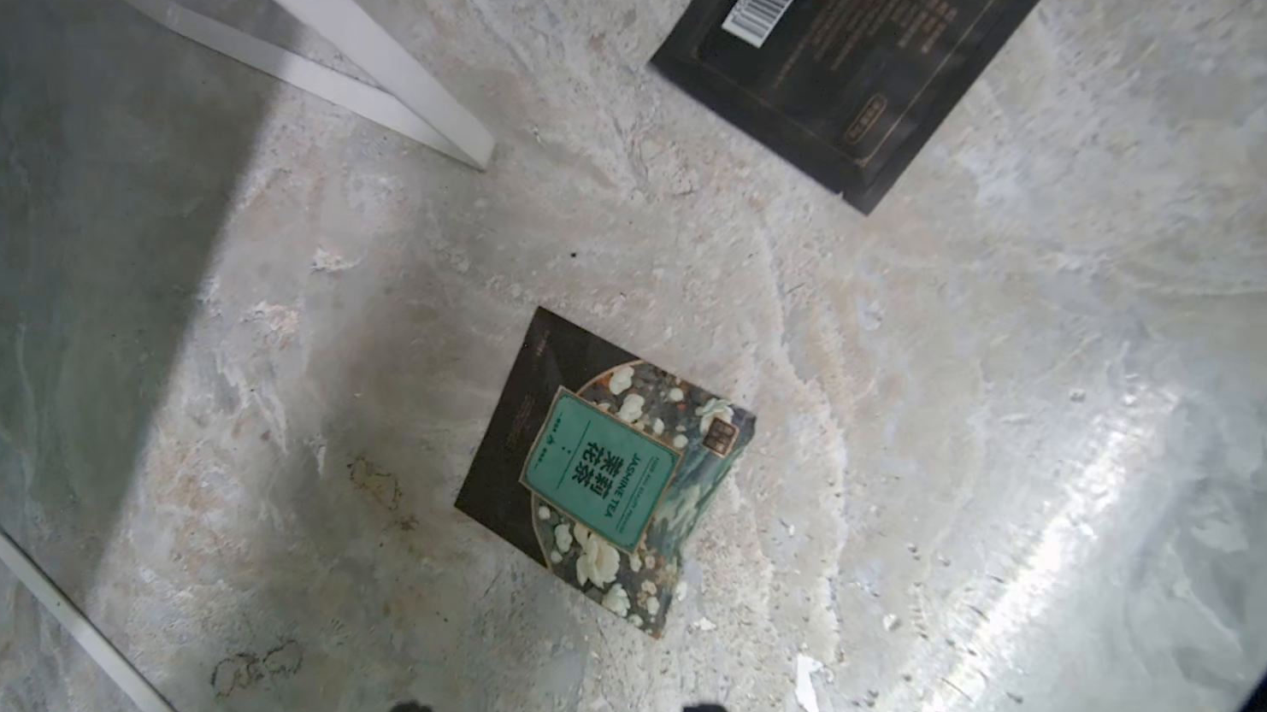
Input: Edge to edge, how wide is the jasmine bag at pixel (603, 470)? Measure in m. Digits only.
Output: 0.083
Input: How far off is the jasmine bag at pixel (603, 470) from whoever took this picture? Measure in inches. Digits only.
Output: 8.1
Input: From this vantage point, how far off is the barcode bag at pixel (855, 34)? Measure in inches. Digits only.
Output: 7.1
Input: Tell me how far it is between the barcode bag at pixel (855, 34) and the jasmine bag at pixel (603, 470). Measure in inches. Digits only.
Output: 6.1
